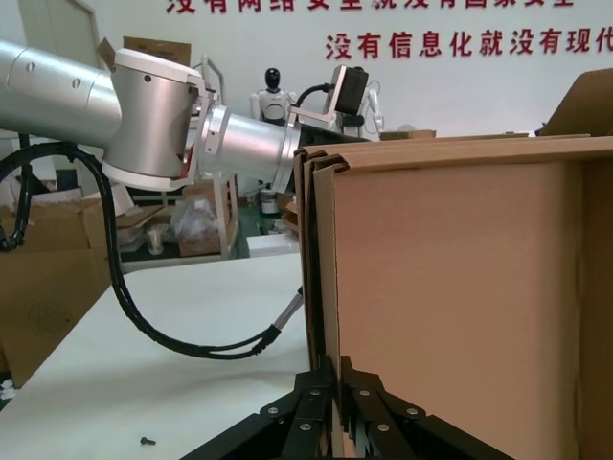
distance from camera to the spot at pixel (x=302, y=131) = 0.378 meters
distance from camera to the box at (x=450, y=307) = 0.229 meters
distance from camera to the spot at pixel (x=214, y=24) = 3.490 meters
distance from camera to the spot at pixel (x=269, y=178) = 0.384 meters
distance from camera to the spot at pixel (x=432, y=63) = 4.108 meters
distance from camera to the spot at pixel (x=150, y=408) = 0.376 meters
